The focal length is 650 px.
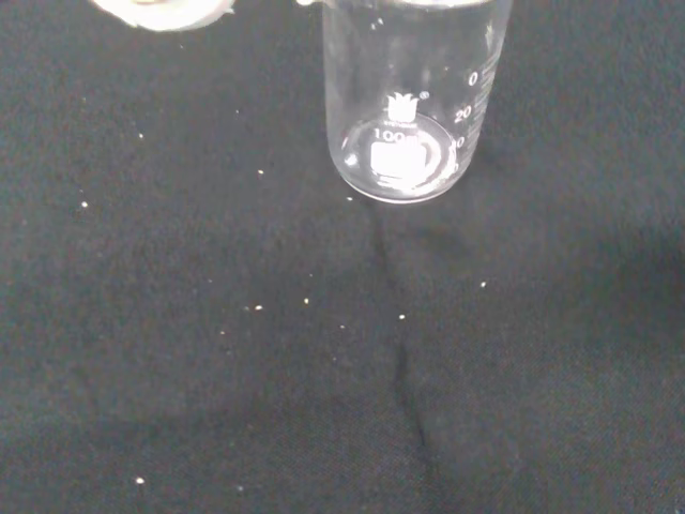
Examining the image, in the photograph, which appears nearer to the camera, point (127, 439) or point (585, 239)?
point (127, 439)

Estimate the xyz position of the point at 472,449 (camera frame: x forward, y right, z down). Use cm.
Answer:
(17.2, 3.3, 5.0)

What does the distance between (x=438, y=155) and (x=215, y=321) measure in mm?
85

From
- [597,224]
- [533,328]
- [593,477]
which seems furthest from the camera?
[597,224]

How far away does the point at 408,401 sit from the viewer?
18.0cm

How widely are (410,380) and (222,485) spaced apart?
0.057 meters

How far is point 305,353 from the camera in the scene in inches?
7.36

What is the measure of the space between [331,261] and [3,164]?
11.9 cm

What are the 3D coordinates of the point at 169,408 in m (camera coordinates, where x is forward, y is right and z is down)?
(0.178, -0.048, 0.041)

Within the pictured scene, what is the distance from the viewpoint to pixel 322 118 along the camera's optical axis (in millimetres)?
239

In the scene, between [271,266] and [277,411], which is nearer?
[277,411]

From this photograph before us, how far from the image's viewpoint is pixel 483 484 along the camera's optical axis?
0.168 m

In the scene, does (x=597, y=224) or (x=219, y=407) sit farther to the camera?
(x=597, y=224)

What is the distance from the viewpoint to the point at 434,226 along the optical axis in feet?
0.696

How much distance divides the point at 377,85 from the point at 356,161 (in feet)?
0.110

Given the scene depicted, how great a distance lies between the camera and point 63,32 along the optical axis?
0.263 meters

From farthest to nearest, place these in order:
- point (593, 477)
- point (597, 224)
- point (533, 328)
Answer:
point (597, 224) → point (533, 328) → point (593, 477)

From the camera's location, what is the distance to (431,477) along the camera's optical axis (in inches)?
6.64

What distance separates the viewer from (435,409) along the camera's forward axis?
0.178 meters

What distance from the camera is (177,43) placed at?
260 mm

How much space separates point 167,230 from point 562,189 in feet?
0.431

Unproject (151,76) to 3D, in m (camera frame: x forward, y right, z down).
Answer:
(0.250, -0.074, -0.069)

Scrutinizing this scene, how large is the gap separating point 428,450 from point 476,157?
10.6cm
